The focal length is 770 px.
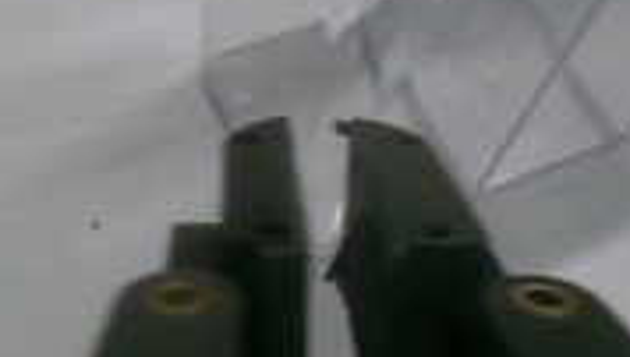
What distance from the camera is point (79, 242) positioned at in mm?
155

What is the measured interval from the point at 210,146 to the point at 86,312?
46 mm

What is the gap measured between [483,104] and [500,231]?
34 mm

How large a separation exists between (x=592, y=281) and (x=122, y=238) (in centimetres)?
10.0

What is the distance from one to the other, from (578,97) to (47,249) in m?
0.128

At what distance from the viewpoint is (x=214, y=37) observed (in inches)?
7.38

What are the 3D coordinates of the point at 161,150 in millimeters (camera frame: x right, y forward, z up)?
(-34, 169, 6)

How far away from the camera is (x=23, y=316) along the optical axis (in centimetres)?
14.5

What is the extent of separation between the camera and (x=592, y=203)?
177 millimetres

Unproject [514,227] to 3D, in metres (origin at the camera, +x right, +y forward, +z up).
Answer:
(0.043, 0.171, -0.011)

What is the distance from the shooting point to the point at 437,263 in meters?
0.084

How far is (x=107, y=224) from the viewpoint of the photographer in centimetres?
15.8

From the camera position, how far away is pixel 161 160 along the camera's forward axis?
0.168 meters

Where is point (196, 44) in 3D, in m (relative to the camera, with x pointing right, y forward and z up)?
(-0.029, 0.186, 0.032)

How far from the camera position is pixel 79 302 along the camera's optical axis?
148 millimetres

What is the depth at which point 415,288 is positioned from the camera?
8.4 centimetres

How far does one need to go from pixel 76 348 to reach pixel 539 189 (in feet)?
0.350
